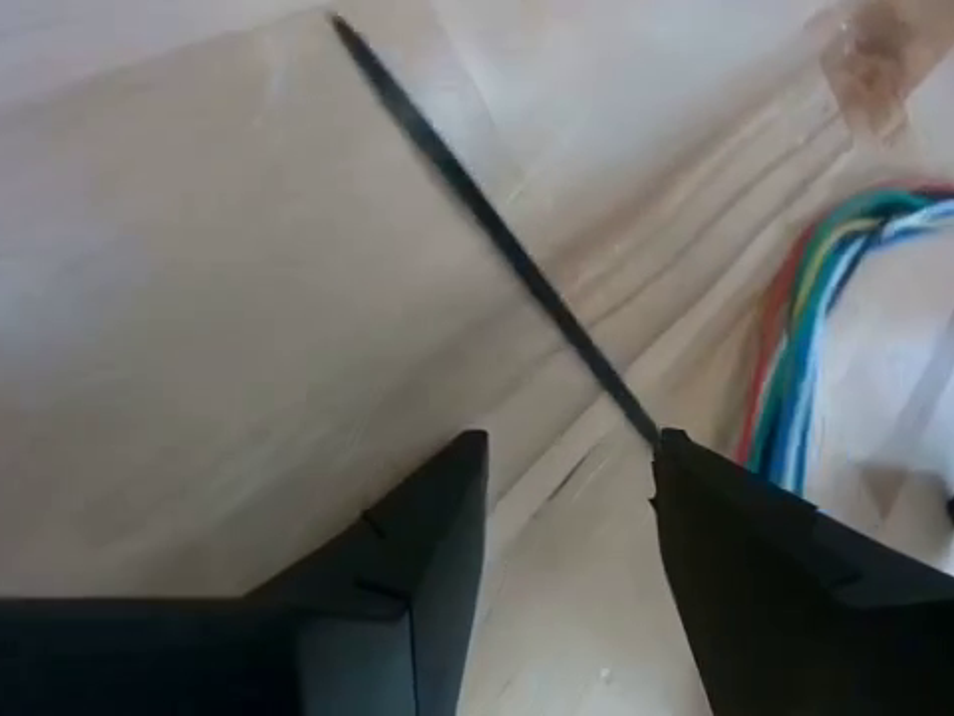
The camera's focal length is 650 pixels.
the ziptie at (505, 241) relative to the jaws, all three axes please
Give it in mm.
Answer: left by 14, up by 35 and forward by 17
